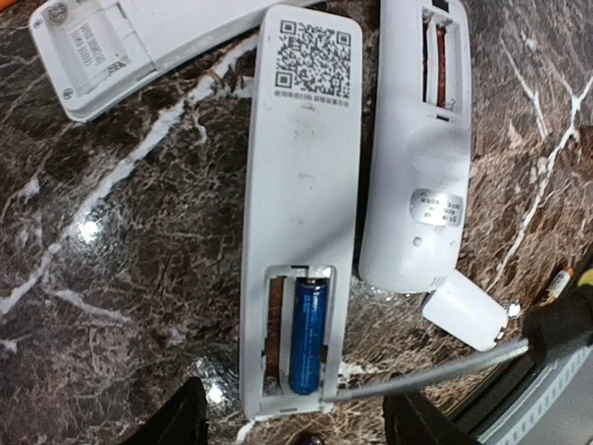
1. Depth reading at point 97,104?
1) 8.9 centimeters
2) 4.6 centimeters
1
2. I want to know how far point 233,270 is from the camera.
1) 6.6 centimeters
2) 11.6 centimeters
2
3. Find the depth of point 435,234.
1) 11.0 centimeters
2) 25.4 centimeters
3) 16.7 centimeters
1
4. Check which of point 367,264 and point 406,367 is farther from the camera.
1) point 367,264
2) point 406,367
2
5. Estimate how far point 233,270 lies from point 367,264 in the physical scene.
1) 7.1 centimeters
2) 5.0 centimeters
2
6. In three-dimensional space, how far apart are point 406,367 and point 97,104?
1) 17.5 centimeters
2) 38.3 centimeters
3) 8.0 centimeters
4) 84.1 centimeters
1
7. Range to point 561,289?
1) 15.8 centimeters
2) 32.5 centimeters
1
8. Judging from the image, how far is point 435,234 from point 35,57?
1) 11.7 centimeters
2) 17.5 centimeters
2
